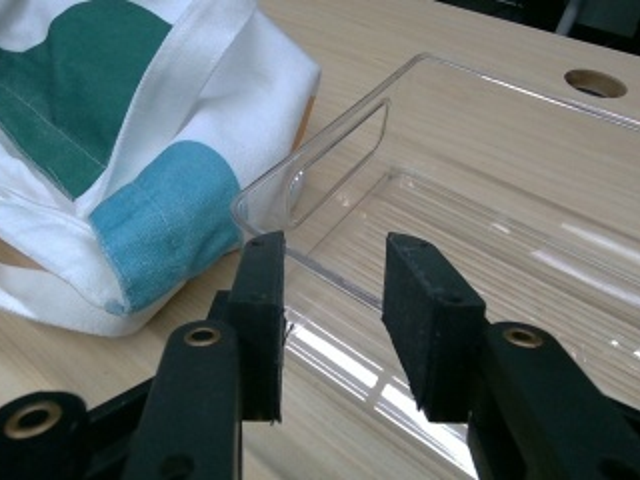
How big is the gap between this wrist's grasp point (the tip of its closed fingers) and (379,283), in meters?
0.118

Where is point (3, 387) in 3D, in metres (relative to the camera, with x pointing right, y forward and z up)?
(-0.134, 0.176, -0.062)

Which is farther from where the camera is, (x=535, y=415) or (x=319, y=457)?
(x=319, y=457)

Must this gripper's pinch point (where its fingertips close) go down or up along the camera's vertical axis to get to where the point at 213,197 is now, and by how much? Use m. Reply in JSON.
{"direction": "up", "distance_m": 0.023}

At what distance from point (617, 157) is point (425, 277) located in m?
0.309

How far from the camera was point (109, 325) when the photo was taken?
178mm

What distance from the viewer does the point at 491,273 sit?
0.236m

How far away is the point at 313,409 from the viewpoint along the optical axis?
0.594ft

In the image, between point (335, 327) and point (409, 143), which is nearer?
point (335, 327)

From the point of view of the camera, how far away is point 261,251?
0.094 meters

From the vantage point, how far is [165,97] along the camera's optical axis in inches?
7.09

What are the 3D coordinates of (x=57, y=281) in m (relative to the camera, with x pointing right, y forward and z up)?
(-0.113, 0.180, -0.018)

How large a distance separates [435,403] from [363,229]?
0.574ft

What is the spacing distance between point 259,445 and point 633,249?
232 mm

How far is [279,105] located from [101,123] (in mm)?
101

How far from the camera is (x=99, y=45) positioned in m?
0.242

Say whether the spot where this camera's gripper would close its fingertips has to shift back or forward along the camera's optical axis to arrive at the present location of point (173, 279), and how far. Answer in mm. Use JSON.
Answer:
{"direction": "forward", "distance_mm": 50}

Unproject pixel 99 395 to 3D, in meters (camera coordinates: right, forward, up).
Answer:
(-0.093, 0.177, -0.065)

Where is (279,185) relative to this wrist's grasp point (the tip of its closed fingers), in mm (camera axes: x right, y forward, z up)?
(-19, 58, 28)

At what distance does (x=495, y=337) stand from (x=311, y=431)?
124 millimetres

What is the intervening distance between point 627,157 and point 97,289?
34.9 cm

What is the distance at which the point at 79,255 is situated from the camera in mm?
169

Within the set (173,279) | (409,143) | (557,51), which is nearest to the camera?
(173,279)

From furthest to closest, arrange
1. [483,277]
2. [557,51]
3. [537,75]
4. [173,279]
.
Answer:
1. [557,51]
2. [537,75]
3. [483,277]
4. [173,279]

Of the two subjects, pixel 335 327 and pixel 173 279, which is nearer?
pixel 173 279

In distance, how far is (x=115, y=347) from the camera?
0.192 m

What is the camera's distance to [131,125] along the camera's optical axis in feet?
0.599
